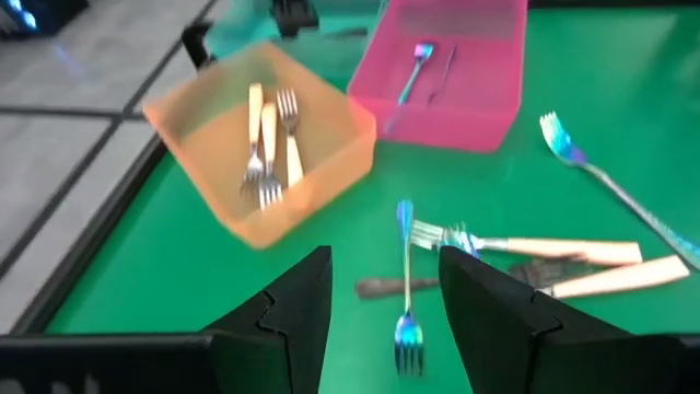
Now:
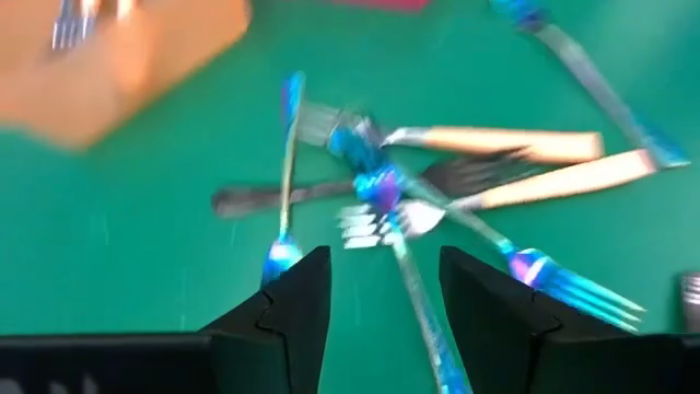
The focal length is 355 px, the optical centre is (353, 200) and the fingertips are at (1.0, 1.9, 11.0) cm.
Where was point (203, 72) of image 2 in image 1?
[343, 197]
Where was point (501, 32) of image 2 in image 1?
[555, 166]
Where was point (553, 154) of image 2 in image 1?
[608, 258]
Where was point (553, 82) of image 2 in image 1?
[600, 203]
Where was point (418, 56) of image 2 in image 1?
[494, 185]
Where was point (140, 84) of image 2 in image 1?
[304, 209]
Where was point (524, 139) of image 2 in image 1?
[583, 247]
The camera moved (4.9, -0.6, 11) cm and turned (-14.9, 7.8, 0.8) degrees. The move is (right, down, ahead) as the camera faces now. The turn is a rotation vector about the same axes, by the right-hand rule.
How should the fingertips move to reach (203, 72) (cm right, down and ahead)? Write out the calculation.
Match in image 1: (343, 197)
Lens distortion: small
Corrected for the turn = (343, 197) rotated by (14.9, -7.8, -0.8) degrees = (292, 102)
Shift in x = 292 - 203 = 89 px
Pixels from centre = 292 - 353 = -61 px
Depth = (focal length * move right - pixels from centre * move ahead) / shift = (355 * 4.9 - (-61) * 11) / 89 = (1739.5 - (-671)) / 89 = 2410.5 / 89 = 27.1 cm
Right of the camera = (x - centre x) * depth / focal length = (203 - 353) * 27.1 / 355 = -11.5 cm
Down from the camera = (y - centre y) * depth / focal length = (72 - 200) * 27.1 / 355 = -9.8 cm
From the fingertips = (right, down, depth) - fingertips = (-11.5, -9.8, 27.1) - (1.0, 1.9, 11.0) = (-12.5, -11.7, 16.1) cm
Between the fingers? no
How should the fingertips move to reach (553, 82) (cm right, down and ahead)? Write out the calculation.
Match in image 1: (600, 203)
Lens distortion: small, but the shift is too small to rely on once the turn is undone
Depth by eye: about 26.5 cm
Right of the camera: about 15.1 cm
Down from the camera: about -8.9 cm
From the fingertips = (right, down, depth) - fingertips = (15.1, -8.9, 26.5) - (1.0, 1.9, 11.0) = (14.1, -10.8, 15.5) cm
Between the fingers? no
